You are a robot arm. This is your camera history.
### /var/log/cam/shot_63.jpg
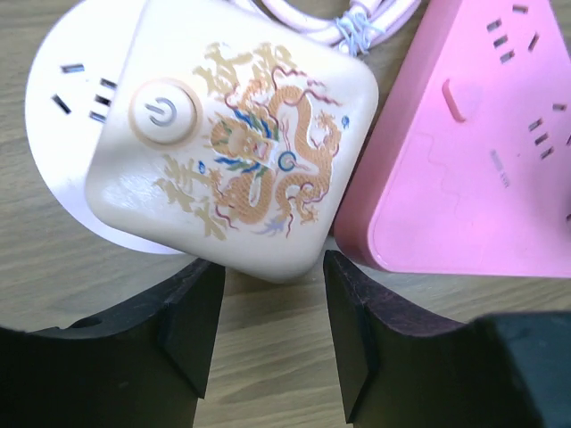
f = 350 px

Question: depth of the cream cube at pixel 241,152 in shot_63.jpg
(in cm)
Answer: 7.7

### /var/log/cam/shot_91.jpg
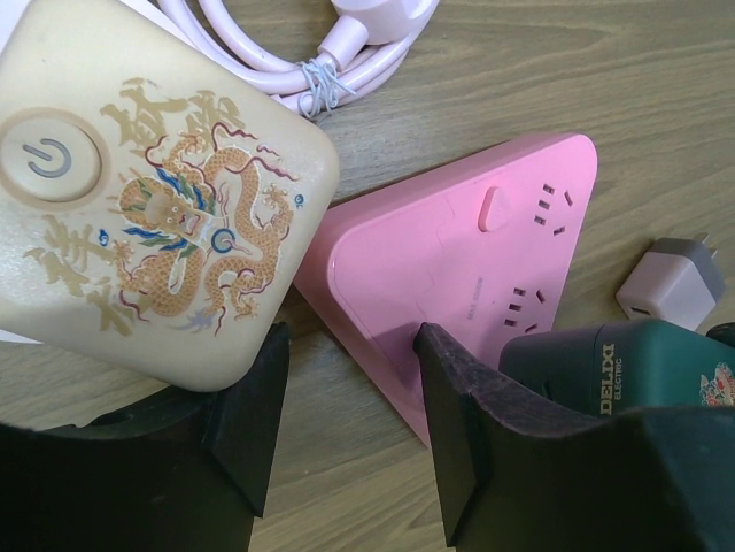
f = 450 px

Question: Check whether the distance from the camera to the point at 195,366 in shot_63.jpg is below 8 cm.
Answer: Nope

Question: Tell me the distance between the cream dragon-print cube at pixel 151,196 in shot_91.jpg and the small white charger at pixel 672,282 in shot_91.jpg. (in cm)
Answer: 24.2

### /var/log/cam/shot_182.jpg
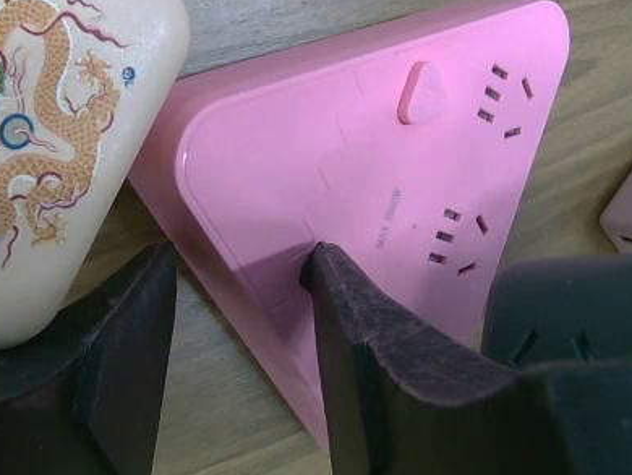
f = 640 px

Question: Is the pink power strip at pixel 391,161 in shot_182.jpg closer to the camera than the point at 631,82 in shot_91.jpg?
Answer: Yep

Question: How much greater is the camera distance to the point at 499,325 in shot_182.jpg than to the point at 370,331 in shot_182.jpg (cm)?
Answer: 5.0

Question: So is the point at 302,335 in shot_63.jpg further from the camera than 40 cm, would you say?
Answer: Nope

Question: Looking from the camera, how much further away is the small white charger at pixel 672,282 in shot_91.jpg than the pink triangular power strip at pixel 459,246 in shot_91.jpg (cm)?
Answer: 7.2

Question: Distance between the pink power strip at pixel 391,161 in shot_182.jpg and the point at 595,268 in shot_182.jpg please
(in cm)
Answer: 5.2

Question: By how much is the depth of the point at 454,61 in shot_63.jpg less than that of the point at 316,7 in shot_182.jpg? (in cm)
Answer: 5.8

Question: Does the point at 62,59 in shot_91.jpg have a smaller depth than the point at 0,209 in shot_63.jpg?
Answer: Yep

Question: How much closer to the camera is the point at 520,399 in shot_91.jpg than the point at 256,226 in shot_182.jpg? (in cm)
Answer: 5.4

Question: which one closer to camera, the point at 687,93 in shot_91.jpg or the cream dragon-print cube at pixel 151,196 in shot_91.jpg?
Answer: cream dragon-print cube at pixel 151,196 in shot_91.jpg

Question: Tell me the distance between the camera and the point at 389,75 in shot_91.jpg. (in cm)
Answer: 17.1

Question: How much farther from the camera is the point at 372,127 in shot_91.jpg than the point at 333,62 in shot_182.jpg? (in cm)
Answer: 3.8

